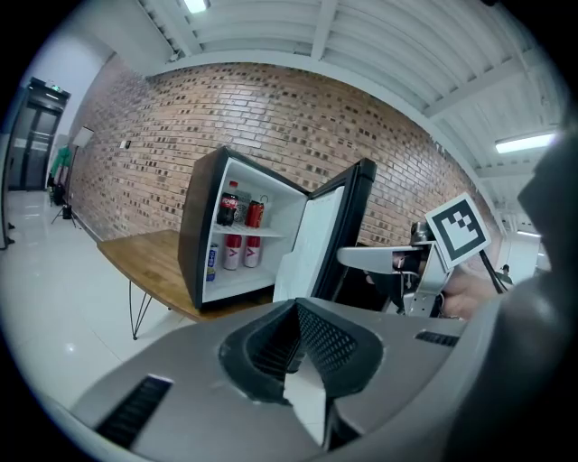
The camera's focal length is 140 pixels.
measured depth of point x=355, y=220 ... 193 mm
point x=180, y=214 distance from lens ... 964 mm
point x=352, y=133 observed depth ... 964 mm
